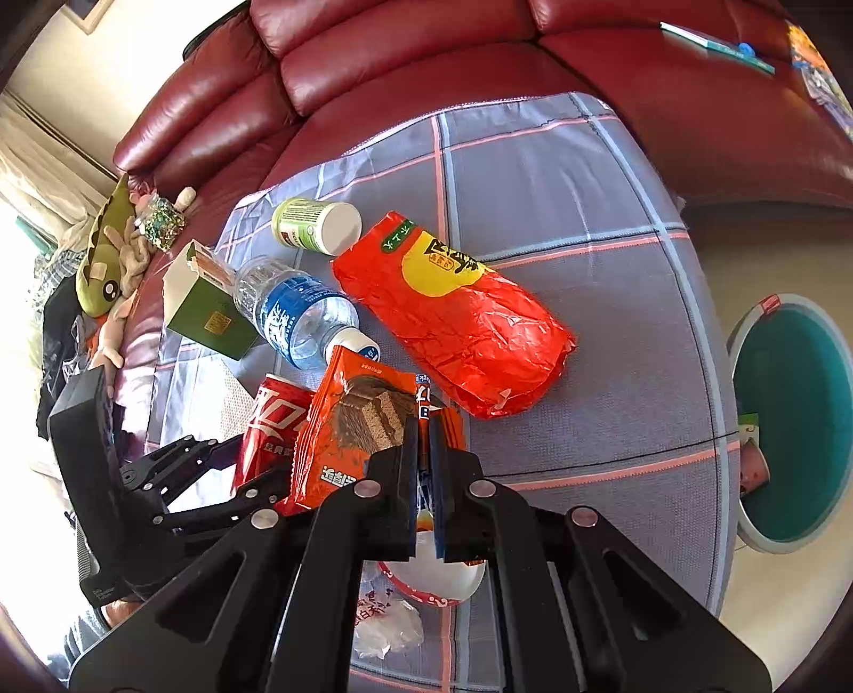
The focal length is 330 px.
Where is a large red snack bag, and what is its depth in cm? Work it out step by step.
Position in the image: (453, 314)
Edge pixels: (410, 357), (494, 270)
Apparent span = √((494 - 410)² + (357 - 270)²) = 121 px
Actual span ≈ 8.1 cm
Distance from the camera = focal length × actual span / apparent span = 330 × 8.1 / 121 = 22.1 cm
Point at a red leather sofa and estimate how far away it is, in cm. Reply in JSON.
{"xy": [426, 69], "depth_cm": 55.5}
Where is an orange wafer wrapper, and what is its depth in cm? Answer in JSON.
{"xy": [351, 426], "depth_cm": 14.1}
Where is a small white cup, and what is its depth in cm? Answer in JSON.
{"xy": [437, 581], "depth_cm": 14.6}
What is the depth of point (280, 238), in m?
0.304
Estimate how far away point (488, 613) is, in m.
0.145
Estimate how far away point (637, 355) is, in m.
0.167
